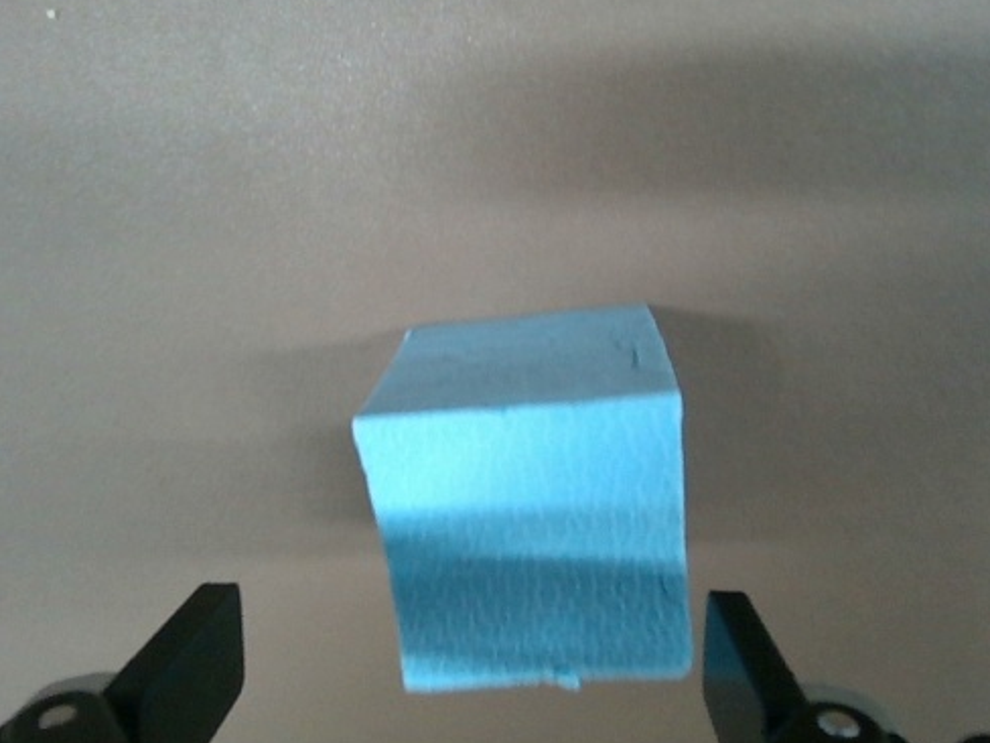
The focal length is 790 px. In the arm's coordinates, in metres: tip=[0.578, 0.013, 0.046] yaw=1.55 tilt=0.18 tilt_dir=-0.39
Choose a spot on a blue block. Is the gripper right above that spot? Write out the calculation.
Blue block: pixel (520, 443)
Where the gripper would land: (474, 637)
Gap right in the image ~ 0.012 m
Gap up in the image ~ 0.050 m
Image right, in the arm's axes = (cos(yaw), sin(yaw)) = (cos(1.55), sin(1.55)) = (0.021, 1.000)
Image up, in the arm's axes = (-sin(yaw), cos(yaw)) = (-1.000, 0.021)
Move = gap right * image right + gap up * image up = 0.012 * (0.021, 1.000) + 0.050 * (-1.000, 0.021) = (-0.050, 0.013) m
Goal = tip + move = (0.578, 0.013) + (-0.050, 0.013) = (0.528, 0.026) m
Length of the move = sqrt((-0.050)**2 + 0.013**2) = 0.052 m
Lined up (within 0.02 m)? 0.052 >= 0.02, so no
